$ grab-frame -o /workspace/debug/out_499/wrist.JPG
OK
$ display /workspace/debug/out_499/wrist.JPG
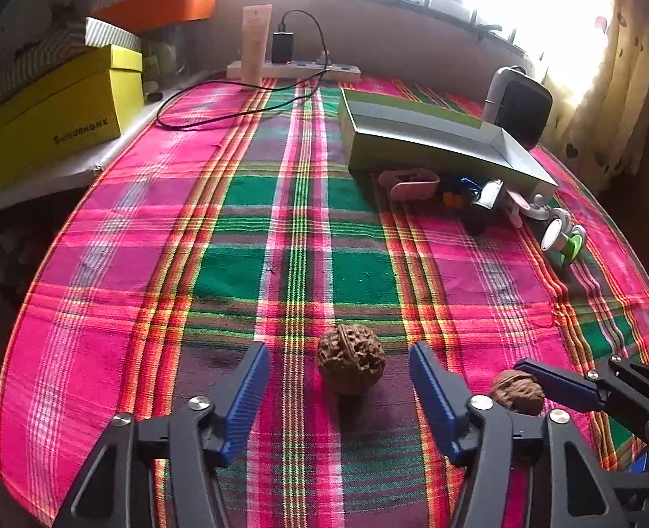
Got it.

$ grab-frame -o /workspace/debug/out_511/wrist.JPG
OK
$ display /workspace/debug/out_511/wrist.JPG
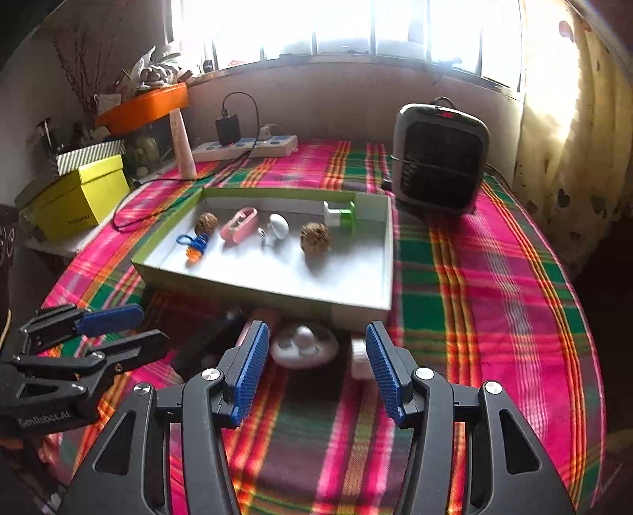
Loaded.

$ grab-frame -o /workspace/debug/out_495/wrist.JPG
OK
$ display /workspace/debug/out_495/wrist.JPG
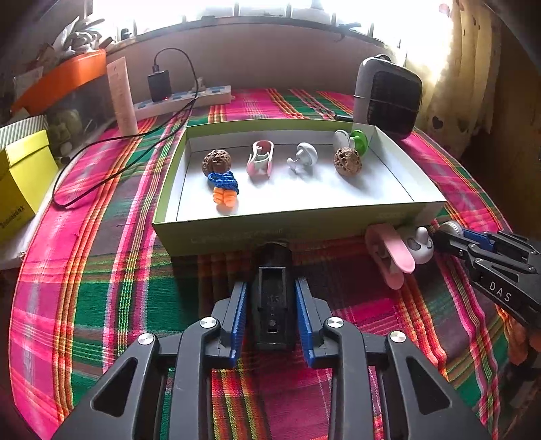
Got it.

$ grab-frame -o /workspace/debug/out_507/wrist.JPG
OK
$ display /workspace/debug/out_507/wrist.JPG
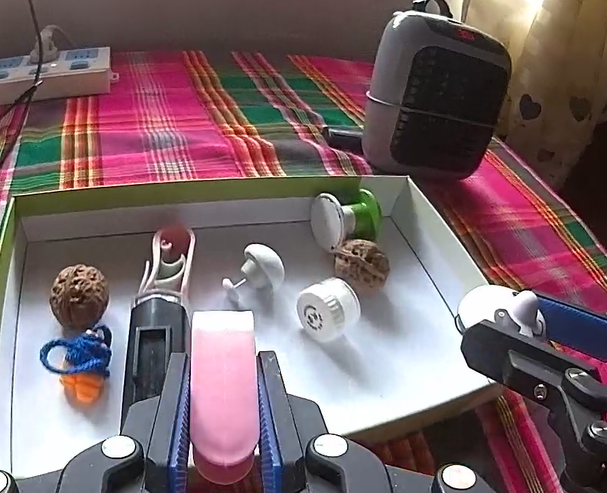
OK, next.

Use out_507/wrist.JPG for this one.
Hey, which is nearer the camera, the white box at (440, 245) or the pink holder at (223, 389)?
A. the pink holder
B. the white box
A. the pink holder
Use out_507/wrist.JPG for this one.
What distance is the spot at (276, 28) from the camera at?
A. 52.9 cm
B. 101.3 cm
A. 52.9 cm
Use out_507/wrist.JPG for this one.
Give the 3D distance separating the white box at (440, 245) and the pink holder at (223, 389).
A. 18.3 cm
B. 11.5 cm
A. 18.3 cm
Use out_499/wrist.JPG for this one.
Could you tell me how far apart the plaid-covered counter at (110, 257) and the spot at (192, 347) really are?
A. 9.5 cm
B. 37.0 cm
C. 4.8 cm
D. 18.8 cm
A. 9.5 cm
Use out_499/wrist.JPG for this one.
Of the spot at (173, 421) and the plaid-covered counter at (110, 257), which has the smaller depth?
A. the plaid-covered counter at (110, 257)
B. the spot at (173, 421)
B. the spot at (173, 421)
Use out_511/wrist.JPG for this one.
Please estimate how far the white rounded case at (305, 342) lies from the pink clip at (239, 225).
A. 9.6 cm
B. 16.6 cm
B. 16.6 cm
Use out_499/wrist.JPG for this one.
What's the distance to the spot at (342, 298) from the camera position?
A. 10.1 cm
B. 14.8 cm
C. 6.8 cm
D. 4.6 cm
B. 14.8 cm
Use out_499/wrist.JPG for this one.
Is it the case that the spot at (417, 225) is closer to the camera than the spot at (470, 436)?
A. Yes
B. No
B. No
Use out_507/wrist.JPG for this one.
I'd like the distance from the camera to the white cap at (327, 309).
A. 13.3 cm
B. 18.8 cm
B. 18.8 cm
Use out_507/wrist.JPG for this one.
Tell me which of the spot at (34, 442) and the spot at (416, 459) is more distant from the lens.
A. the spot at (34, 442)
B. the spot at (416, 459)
B. the spot at (416, 459)
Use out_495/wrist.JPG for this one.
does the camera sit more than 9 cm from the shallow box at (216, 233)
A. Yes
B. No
A. Yes
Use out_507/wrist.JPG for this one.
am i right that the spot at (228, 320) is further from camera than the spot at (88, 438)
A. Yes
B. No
B. No
